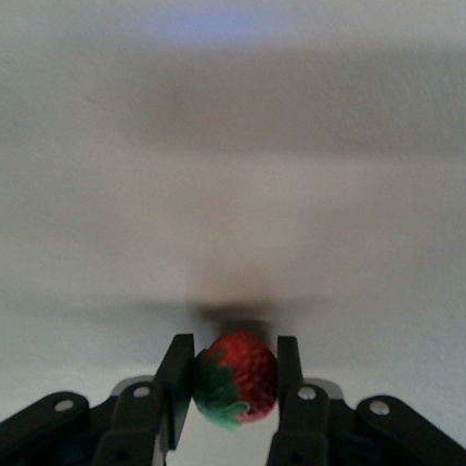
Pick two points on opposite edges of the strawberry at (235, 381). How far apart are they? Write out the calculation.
True size ~ 3.2 cm
Edges: (235, 332), (235, 428)
Size in pixels = 428 - 332 = 96 px
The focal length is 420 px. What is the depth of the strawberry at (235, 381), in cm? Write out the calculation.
Depth = focal length * true size / size in pixels = 420 * 3.2 / 96 = 14.0 cm
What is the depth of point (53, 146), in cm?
13.0
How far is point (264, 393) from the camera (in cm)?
14.1
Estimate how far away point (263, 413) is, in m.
0.143
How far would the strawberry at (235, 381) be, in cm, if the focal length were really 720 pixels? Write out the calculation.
Depth = focal length * true size / size in pixels = 720 * 3.2 / 96 = 24.0 cm
